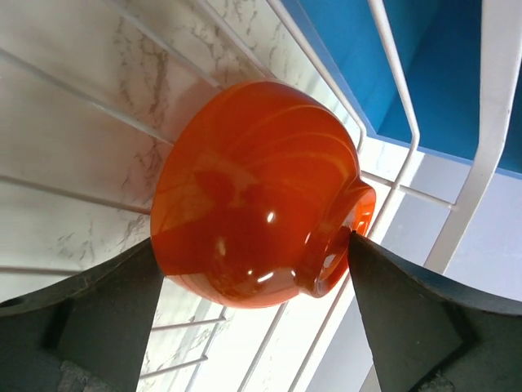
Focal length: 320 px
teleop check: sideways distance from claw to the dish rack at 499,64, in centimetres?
right 7.5
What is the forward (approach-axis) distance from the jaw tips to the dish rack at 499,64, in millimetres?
11
